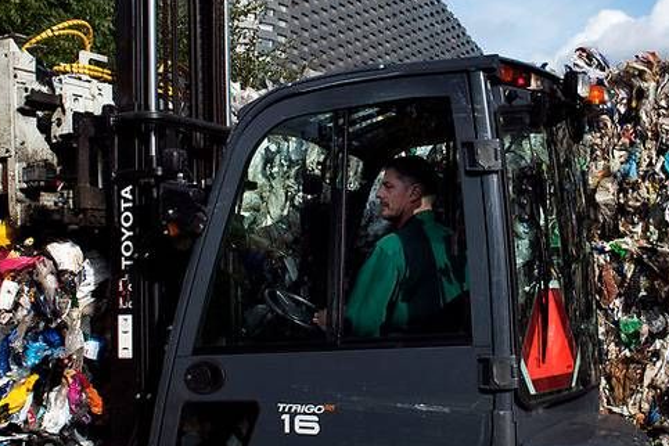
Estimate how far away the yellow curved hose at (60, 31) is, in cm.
489.1
